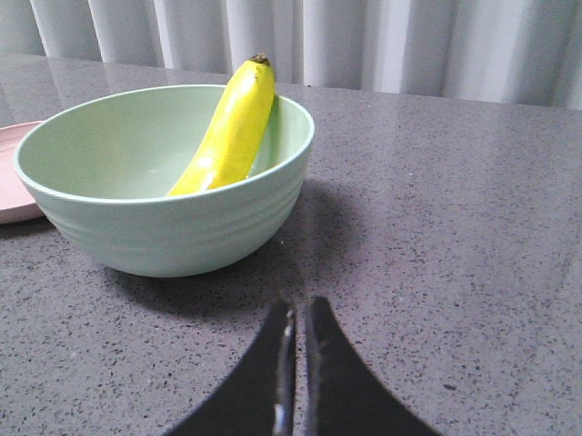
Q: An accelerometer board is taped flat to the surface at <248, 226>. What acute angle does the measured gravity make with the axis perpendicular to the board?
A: Roughly 75°
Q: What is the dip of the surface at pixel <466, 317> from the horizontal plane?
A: Roughly 0°
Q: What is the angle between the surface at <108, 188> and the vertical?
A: Roughly 38°
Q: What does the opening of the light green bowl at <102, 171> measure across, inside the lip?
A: Roughly 18.7 centimetres
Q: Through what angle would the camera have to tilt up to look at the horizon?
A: Roughly 33°
